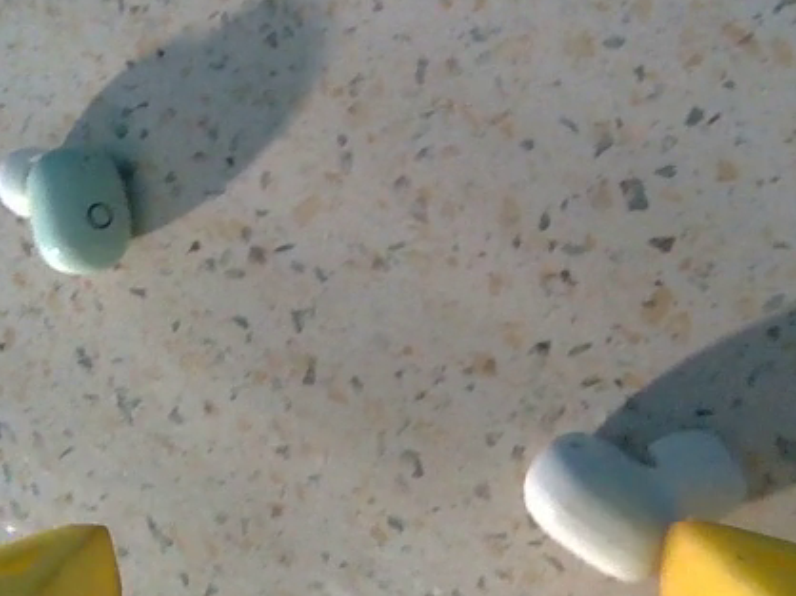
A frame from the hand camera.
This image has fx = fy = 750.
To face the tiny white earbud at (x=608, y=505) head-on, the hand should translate 2.9 centimeters to the right and 0.3 centimeters up.
